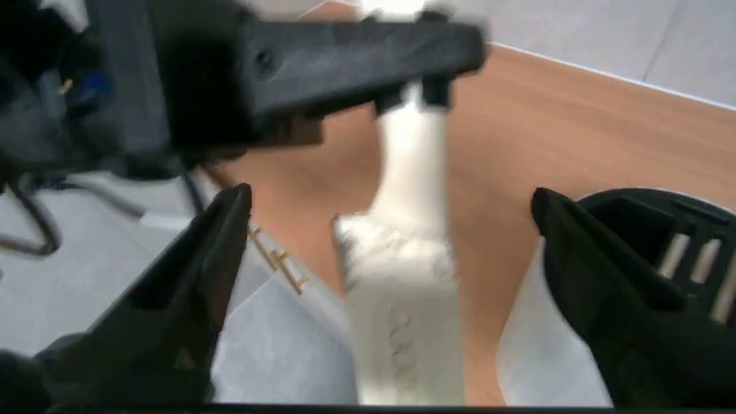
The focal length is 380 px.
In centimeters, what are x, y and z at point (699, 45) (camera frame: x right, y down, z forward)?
(47.2, -22.7, 52.9)

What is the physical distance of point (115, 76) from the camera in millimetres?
118

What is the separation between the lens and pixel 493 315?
42.6 cm

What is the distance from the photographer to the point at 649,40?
1.861ft

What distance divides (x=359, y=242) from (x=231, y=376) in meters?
1.36

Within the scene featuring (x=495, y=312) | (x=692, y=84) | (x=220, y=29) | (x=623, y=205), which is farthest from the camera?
(x=692, y=84)

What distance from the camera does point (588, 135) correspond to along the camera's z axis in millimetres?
610

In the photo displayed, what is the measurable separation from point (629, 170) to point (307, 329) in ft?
3.54

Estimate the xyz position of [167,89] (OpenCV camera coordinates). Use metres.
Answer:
(-0.064, -0.038, 0.122)

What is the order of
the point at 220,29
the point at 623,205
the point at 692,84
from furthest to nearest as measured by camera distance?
the point at 692,84, the point at 623,205, the point at 220,29

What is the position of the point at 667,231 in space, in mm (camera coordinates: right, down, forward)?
(206, 18, 255)

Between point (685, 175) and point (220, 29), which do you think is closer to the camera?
point (220, 29)

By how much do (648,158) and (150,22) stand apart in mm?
659

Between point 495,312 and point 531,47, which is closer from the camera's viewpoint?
point 495,312

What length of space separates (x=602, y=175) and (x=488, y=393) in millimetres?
366

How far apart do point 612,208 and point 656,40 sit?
1.521ft

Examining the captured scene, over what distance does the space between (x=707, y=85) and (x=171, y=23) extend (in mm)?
721

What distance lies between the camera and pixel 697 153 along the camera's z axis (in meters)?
0.55

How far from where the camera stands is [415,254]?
0.493ft

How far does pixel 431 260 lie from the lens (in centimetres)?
15.0

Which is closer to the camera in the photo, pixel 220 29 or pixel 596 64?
pixel 220 29

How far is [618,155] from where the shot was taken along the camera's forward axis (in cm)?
56.9

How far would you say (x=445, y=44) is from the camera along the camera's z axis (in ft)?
0.42
